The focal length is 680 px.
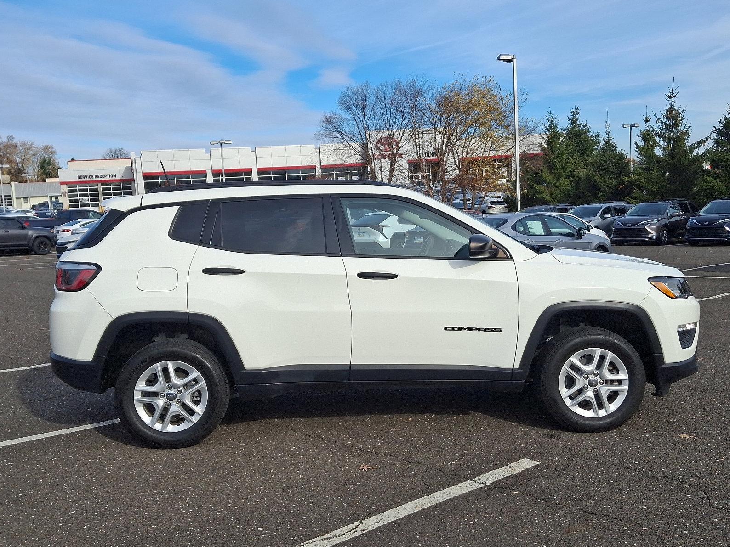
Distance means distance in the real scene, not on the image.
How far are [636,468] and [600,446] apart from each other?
1.34ft

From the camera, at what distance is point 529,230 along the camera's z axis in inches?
603

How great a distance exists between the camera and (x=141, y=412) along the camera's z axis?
4726 mm

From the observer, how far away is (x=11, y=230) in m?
27.7

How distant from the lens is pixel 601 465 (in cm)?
428

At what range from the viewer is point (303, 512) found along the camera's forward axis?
12.3 ft

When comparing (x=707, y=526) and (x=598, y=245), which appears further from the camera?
(x=598, y=245)

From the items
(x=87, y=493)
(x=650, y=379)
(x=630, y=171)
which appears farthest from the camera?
(x=630, y=171)

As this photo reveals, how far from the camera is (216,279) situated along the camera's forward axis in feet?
15.5

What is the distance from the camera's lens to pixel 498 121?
121 feet

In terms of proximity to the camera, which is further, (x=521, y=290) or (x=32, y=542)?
(x=521, y=290)

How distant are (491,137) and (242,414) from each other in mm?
33309

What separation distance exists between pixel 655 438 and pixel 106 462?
148 inches

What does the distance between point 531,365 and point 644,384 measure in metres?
0.78

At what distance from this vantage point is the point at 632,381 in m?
4.82

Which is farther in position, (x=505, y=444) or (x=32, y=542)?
(x=505, y=444)

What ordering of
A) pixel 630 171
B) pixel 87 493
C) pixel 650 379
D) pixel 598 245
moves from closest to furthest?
1. pixel 87 493
2. pixel 650 379
3. pixel 598 245
4. pixel 630 171

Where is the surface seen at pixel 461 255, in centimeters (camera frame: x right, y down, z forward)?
(68, -13, 479)

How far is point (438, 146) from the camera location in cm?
3772

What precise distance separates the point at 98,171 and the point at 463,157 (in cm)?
5357

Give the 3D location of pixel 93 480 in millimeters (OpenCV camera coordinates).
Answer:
(-1702, 1300, 4288)

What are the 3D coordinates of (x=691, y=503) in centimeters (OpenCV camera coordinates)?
(176, 124, 370)

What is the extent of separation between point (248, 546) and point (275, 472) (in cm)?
94
